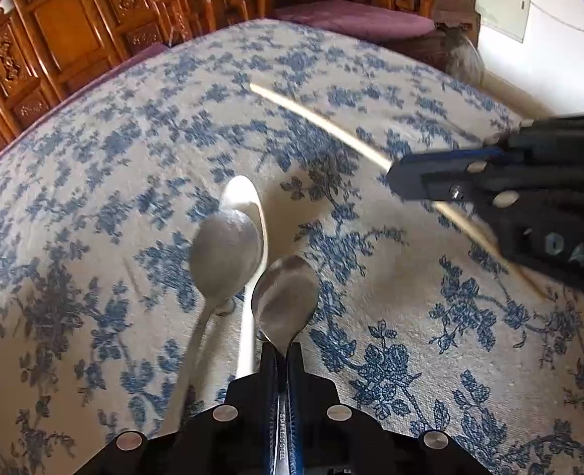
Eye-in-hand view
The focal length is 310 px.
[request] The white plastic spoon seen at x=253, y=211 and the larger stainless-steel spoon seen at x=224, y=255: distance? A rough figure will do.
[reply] 3 centimeters
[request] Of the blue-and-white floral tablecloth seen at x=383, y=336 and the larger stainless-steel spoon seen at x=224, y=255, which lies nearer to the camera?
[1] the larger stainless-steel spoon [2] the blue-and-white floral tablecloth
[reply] 2
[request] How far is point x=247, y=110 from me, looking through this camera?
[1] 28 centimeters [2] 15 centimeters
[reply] 1
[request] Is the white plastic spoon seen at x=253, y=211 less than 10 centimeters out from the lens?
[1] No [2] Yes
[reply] 1
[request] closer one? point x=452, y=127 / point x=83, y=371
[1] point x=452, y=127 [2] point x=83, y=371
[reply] 2
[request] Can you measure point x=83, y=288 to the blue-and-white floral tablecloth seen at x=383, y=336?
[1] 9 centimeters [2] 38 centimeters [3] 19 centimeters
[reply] 3
